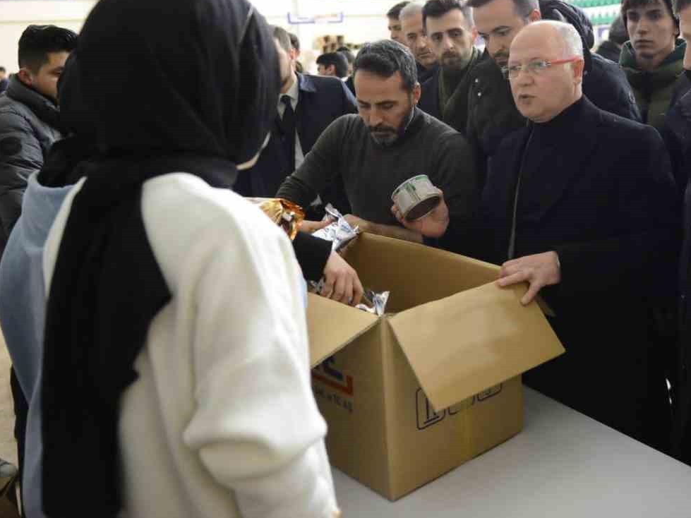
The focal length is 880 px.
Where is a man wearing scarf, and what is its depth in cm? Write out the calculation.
Pixel: (586, 235)
Endpoints: (539, 21), (630, 435)
Span in pixels = sqrt((630 - 539)**2 + (435 - 21)**2) = 424 px
Real span ~ 99.5 cm
Depth = focal length * real span / span in pixels = 880 * 99.5 / 424 = 206.5 cm
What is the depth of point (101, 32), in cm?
119.4
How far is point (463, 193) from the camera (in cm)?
231.8
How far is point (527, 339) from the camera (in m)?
1.61
